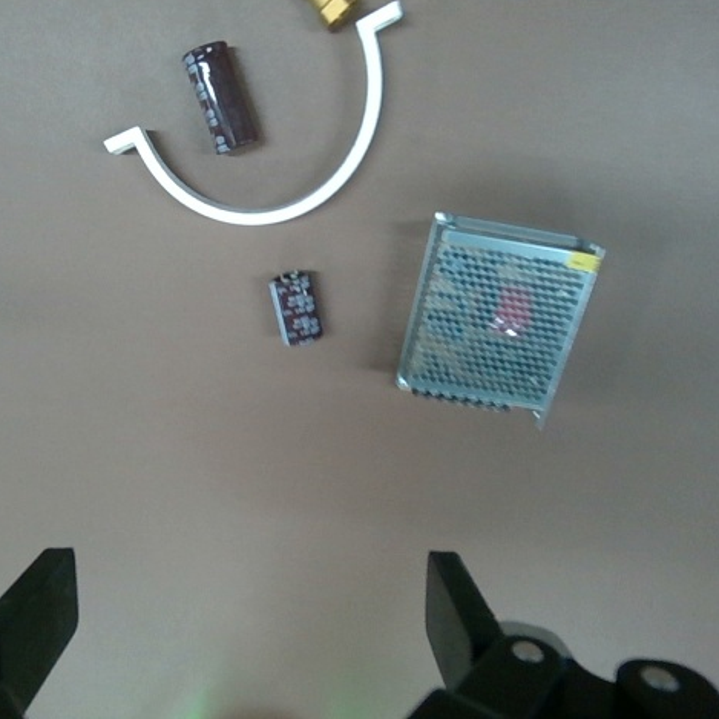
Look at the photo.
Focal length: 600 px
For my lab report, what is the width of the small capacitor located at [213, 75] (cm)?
Side to side, the width of the small capacitor located at [213, 75] is about 2.7 cm.
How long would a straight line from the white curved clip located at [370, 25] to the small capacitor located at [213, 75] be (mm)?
The direct distance between the white curved clip located at [370, 25] and the small capacitor located at [213, 75] works out to 97 mm.
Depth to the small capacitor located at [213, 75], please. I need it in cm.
The camera sees the small capacitor located at [213, 75] at a depth of 35.8 cm.
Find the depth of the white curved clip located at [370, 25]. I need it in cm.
Seen from the camera, the white curved clip located at [370, 25] lies at a depth of 34.3 cm.
